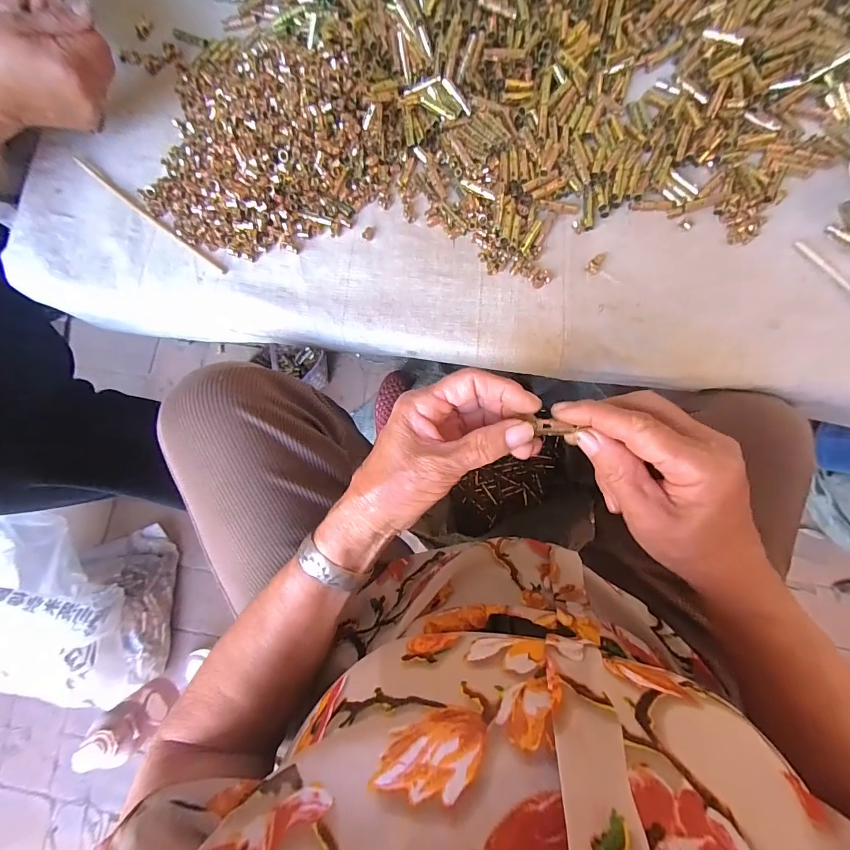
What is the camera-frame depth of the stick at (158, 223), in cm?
40.1
